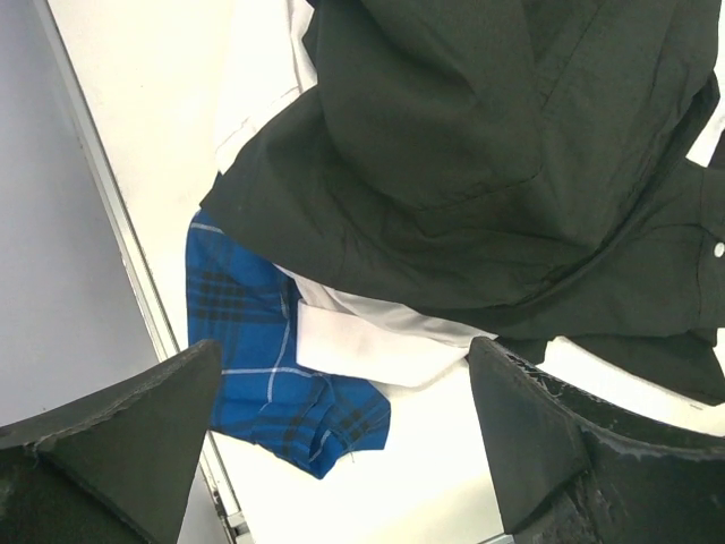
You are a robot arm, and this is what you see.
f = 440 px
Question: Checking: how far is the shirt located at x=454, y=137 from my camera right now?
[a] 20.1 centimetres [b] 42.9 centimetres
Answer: a

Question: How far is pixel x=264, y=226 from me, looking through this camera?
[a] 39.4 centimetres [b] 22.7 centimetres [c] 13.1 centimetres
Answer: b

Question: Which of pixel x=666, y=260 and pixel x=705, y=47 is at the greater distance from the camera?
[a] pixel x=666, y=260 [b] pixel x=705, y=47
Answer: a

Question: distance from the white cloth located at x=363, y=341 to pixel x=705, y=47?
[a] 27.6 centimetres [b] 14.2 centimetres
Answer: a

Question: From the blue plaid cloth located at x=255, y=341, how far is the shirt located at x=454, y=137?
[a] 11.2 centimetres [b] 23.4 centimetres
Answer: b

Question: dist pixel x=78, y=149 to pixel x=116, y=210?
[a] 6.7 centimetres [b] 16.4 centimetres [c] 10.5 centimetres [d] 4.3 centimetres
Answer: a

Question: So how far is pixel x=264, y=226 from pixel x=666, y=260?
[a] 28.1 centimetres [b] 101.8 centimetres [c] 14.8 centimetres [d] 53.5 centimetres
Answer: a

